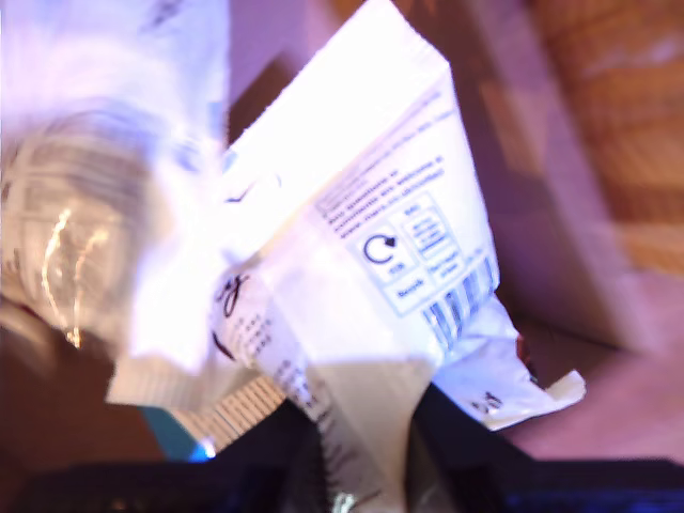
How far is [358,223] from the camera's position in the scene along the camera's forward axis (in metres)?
0.10

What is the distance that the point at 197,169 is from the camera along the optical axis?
149 millimetres

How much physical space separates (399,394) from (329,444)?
17 mm

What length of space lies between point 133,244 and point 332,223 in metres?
0.07

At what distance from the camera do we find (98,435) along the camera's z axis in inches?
6.95

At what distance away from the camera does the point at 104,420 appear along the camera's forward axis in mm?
176

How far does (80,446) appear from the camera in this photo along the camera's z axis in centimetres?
17.6

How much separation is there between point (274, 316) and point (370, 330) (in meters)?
0.02

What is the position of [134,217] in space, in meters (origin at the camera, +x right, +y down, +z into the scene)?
(-0.062, -0.013, 0.141)

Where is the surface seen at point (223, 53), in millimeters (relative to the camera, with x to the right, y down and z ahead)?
(-43, -71, 165)

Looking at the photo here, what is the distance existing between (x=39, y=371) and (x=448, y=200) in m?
0.16

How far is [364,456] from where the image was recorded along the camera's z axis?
9.2 centimetres

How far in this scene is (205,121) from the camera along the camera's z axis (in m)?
0.15

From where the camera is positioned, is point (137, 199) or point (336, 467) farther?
point (137, 199)

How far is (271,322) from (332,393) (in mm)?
18

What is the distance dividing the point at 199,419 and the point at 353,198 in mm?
111

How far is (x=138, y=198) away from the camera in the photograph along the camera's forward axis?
5.55 inches

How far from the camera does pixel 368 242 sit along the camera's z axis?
0.10m

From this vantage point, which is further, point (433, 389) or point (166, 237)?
point (166, 237)

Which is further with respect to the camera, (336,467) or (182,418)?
(182,418)

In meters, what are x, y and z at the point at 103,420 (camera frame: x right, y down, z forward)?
(-0.089, 0.057, 0.176)
